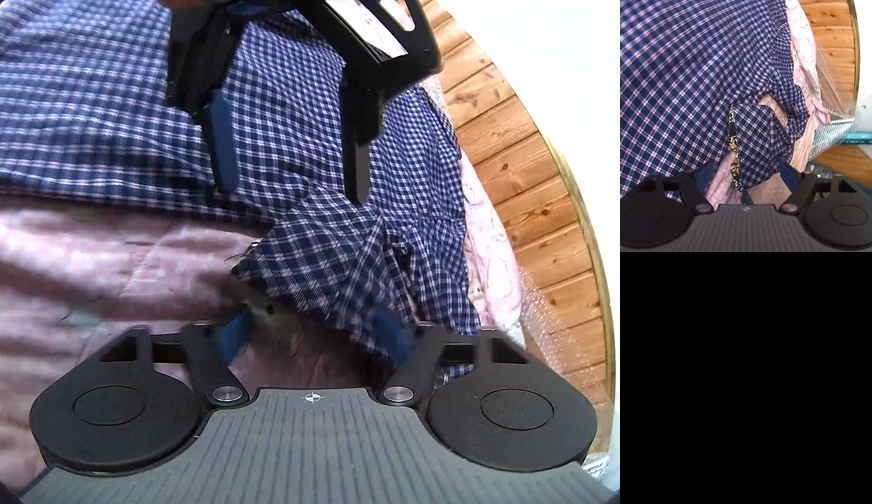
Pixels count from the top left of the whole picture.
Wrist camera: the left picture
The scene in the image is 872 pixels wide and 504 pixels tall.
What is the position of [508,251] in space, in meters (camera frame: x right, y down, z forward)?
(0.364, 0.002, 0.459)

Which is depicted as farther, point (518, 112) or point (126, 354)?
point (518, 112)

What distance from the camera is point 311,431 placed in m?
0.048

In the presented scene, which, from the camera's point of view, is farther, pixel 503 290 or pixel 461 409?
pixel 503 290

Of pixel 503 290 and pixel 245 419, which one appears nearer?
pixel 245 419

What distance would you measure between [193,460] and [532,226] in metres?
0.604

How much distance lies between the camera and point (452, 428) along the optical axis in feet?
0.150

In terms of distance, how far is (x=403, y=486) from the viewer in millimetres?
34

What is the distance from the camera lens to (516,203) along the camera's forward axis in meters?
0.463

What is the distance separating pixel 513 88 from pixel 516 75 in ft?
0.155

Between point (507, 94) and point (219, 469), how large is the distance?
0.690 m

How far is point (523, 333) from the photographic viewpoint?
1.384 ft

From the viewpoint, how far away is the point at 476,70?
478mm

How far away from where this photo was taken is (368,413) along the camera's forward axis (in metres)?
0.053

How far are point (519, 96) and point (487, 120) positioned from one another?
10.1 cm

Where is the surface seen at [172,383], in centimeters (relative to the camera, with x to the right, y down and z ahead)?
(-3.4, 3.2, 5.7)

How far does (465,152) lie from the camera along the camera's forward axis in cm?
53.4
